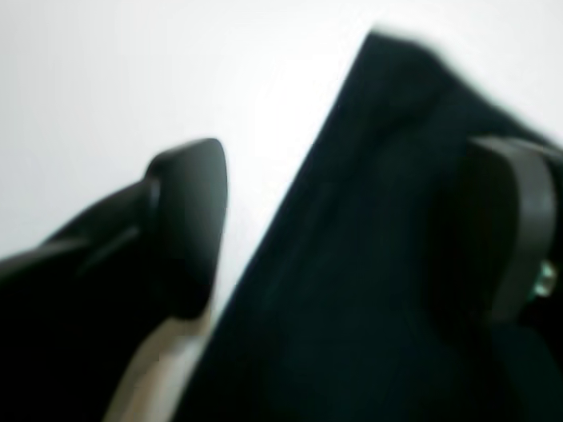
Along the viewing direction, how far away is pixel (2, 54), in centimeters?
15.4 centimeters
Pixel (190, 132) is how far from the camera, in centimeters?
15.0 centimeters
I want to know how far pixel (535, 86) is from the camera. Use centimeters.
14.8 centimeters
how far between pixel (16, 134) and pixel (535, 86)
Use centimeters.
17.9 centimeters
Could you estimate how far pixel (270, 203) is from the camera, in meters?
0.135 meters
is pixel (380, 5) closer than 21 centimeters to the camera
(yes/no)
yes
